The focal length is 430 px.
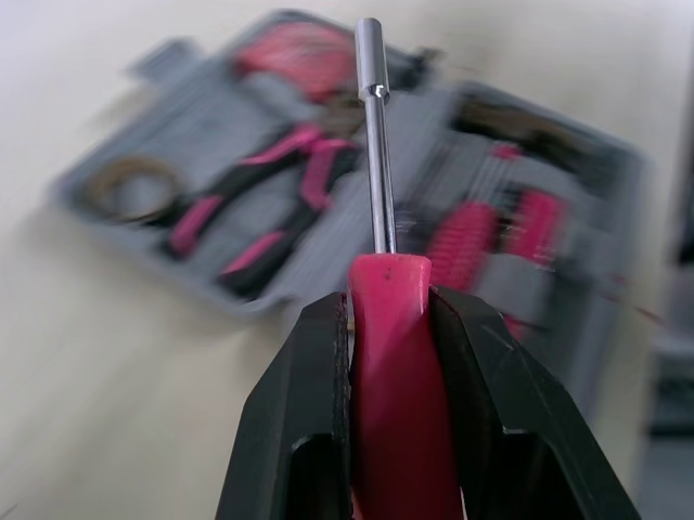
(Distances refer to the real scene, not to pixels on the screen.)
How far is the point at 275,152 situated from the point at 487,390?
0.580ft

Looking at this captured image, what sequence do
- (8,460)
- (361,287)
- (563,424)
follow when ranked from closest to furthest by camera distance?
(563,424) → (361,287) → (8,460)

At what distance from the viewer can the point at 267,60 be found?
0.252 meters

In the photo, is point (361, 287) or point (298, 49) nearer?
point (361, 287)

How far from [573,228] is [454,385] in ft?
0.540

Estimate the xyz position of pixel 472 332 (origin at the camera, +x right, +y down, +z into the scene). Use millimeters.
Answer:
(21, 12, 73)

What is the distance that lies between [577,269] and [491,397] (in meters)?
0.158

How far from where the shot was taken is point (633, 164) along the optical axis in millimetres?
230

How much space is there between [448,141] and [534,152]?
0.154 feet

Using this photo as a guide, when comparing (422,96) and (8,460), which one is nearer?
(8,460)

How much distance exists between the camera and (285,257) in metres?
0.180

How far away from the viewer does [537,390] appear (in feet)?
0.203

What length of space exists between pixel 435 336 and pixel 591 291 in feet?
0.441

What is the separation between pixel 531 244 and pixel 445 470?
5.84 inches

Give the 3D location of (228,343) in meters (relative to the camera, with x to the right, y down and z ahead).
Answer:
(-0.050, 0.034, 0.176)

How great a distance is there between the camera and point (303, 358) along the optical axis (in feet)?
0.222

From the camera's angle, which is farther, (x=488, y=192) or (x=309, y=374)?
(x=488, y=192)

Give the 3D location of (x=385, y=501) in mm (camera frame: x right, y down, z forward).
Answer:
(6, 39, 69)

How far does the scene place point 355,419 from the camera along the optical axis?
7.6 centimetres

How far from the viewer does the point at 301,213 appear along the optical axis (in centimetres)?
19.4

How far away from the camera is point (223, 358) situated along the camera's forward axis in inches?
6.78

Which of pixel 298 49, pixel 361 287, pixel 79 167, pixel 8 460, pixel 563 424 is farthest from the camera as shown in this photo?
pixel 298 49

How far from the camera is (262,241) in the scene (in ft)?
0.602
